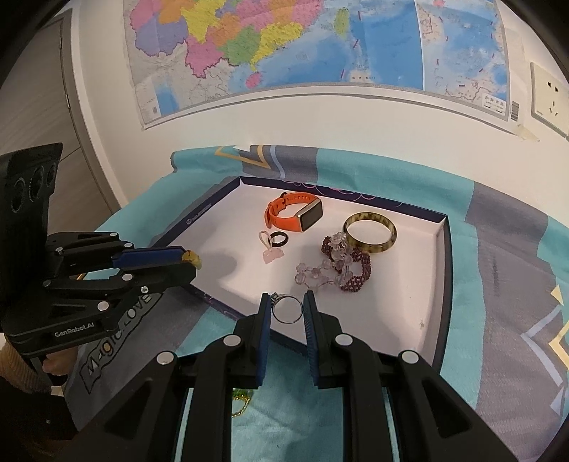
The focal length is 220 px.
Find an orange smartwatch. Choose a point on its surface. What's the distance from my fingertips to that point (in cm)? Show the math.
Where the fingertips would meet: at (287, 306), depth ≈ 12.9 cm
Orange smartwatch: at (309, 214), depth ≈ 24.4 cm
Forward = object depth - fingertip depth = 24.4 - 12.9 = 11.5 cm
Right of the fingertips ≈ 2.5 cm
Down from the fingertips ≈ -7.3 cm
Distance = √(forward² + right² + down²) = √(11.5² + 2.5² + (-7.3)²) = 13.8 cm
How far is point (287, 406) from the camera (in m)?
0.122
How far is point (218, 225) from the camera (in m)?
0.281
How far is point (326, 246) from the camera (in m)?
0.224
